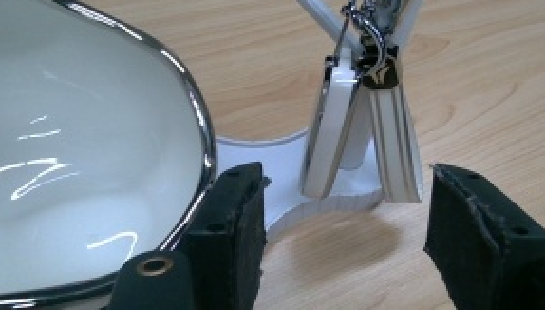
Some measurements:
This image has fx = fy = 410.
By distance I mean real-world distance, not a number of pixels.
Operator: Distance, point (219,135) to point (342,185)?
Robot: 3.3 inches.
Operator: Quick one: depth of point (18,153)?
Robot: 7.4 inches.
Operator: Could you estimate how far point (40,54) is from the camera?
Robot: 7.0 inches.
